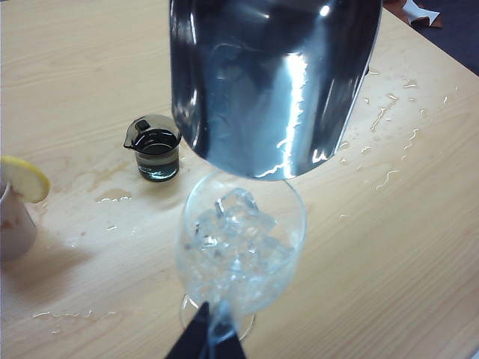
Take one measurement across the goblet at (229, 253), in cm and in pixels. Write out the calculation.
True size ≈ 13.4 cm
Edge pixels: (176, 243), (295, 266)
Size in the image = √((295 − 176)² + (266 − 243)²) = 121 px
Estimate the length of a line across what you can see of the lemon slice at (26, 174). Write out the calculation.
True size ≈ 2.8 cm
Edge pixels: (13, 188), (35, 166)
Size in the image = √((35 − 13)² + (188 − 166)²) = 31 px
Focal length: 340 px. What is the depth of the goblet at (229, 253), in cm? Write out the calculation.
Distance = focal length × true size / size in the image = 340 × 13.4 / 121 = 37.7 cm
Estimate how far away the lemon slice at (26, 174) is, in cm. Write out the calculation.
Distance = focal length × true size / size in the image = 340 × 2.8 / 31 = 30.7 cm
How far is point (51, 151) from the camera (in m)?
0.42
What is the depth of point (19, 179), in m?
0.29
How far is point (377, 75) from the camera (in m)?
0.59
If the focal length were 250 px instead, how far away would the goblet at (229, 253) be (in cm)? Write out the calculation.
Distance = focal length × true size / size in the image = 250 × 13.4 / 121 = 27.7 cm
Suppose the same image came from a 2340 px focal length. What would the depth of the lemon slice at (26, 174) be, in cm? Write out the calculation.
Distance = focal length × true size / size in the image = 2340 × 2.8 / 31 = 211.4 cm
